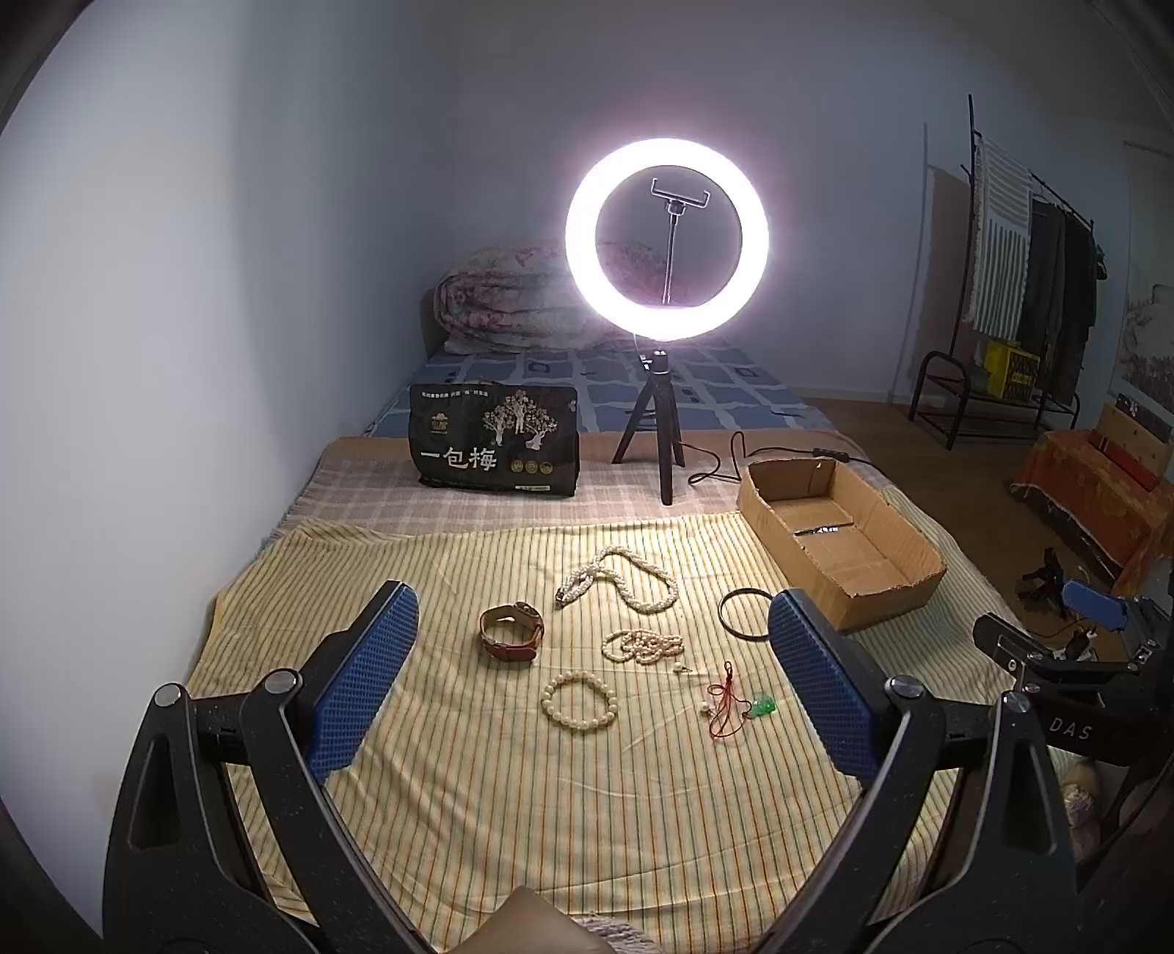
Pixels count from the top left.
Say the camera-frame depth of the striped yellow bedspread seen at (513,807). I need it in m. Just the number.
0.251

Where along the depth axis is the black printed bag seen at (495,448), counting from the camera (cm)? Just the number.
59.3

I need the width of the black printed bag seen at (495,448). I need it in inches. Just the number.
5.8

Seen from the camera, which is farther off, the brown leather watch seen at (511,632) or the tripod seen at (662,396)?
tripod

